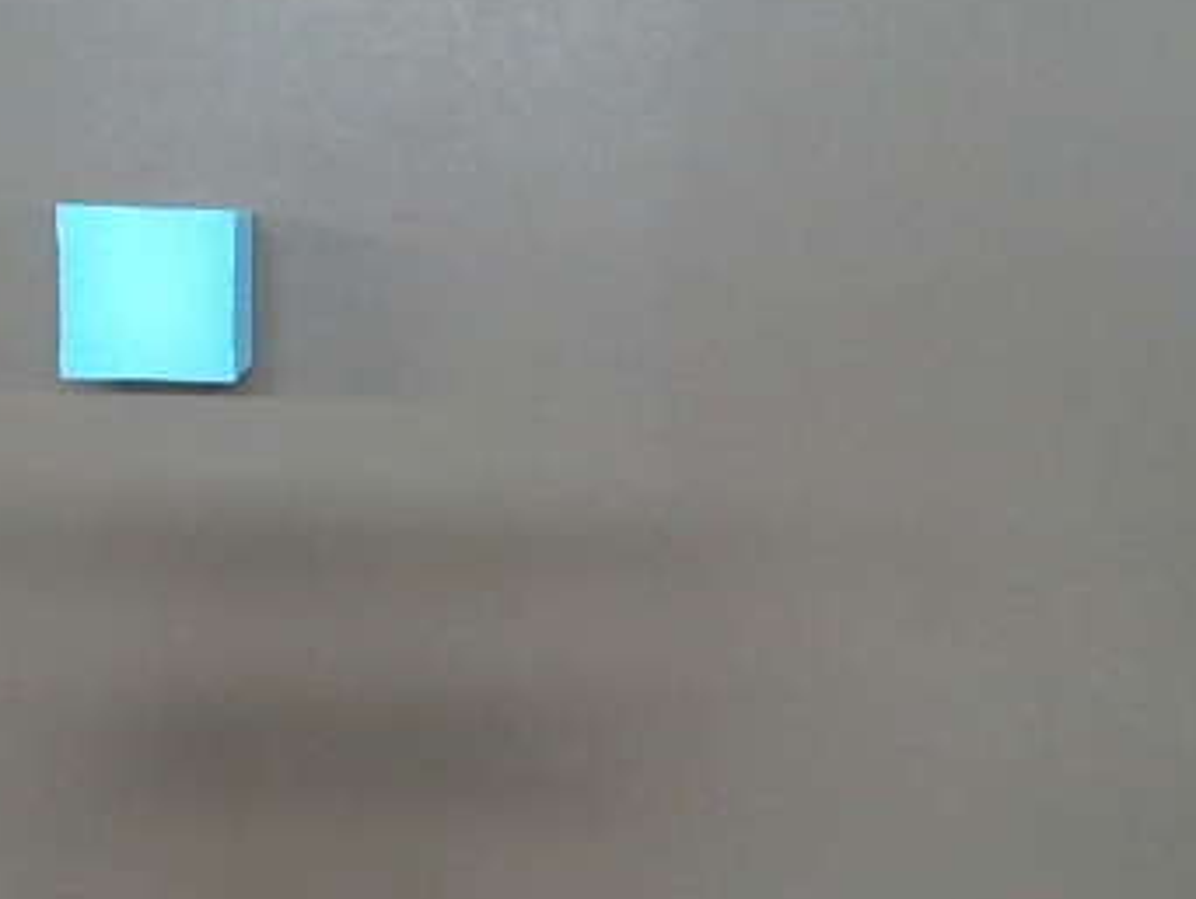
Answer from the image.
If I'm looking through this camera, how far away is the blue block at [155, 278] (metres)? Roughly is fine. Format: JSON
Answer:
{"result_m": 0.48}
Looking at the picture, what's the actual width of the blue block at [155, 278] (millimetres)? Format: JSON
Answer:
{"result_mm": 67}
